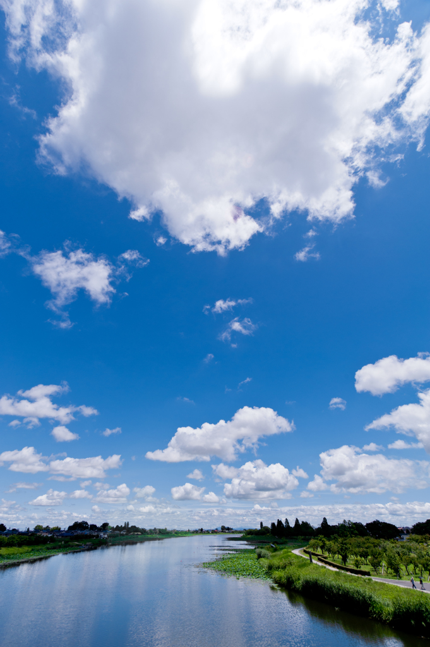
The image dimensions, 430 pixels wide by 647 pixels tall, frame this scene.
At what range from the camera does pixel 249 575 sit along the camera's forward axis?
230 feet

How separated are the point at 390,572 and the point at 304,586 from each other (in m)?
17.1

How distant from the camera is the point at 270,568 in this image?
72250 millimetres

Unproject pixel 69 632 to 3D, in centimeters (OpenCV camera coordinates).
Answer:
(-1681, 3570, 3550)

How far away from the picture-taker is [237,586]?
59812 mm

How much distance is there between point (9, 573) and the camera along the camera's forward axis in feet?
247

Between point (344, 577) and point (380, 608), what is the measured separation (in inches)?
476

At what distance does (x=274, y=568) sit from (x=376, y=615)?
139 feet

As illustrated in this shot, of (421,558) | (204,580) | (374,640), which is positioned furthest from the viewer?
(204,580)

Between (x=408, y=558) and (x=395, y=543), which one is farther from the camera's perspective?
(x=395, y=543)

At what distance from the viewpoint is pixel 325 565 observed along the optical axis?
212ft

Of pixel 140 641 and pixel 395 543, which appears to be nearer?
pixel 140 641

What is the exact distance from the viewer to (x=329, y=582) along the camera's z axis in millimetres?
44719

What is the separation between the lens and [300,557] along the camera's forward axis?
7494 centimetres

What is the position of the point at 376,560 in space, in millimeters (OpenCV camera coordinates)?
(28295, 41393, 53688)

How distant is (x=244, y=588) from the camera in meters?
57.4

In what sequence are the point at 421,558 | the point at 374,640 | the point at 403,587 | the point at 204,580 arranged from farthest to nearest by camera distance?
1. the point at 204,580
2. the point at 421,558
3. the point at 403,587
4. the point at 374,640

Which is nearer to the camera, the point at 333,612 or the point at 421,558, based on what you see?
the point at 333,612

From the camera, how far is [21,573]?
75.5 meters

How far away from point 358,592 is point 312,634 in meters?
9.47

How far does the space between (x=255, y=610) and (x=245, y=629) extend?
864 centimetres

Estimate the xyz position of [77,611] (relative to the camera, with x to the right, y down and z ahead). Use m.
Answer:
(-19.45, 40.91, 43.53)

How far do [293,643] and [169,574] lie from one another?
57.6 m
